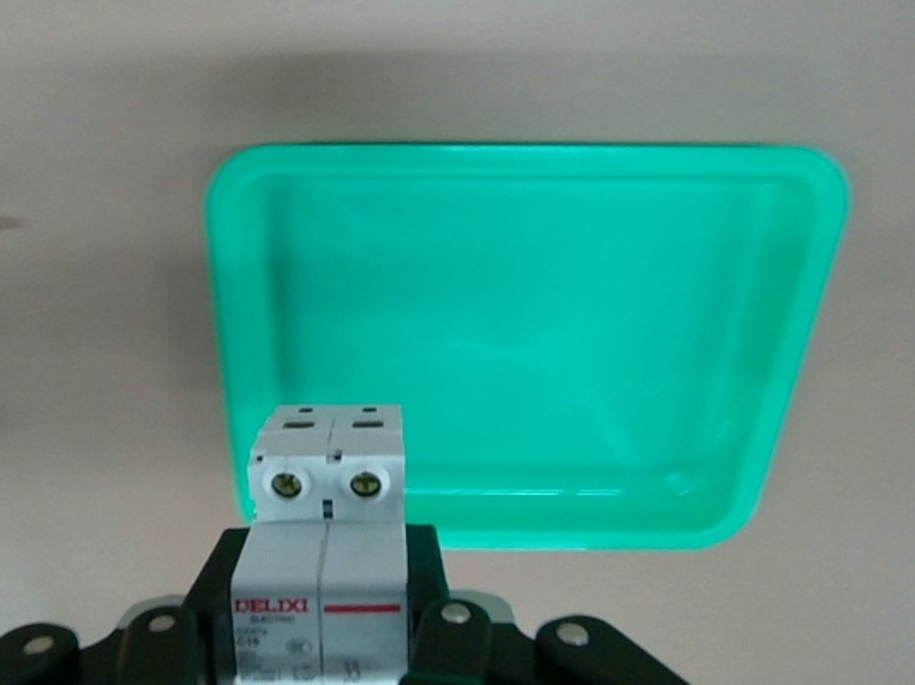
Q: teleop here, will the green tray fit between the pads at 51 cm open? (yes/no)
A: yes
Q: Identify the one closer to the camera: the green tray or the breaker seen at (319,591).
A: the breaker
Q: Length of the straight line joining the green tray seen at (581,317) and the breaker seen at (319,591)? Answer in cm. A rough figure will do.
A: 30 cm
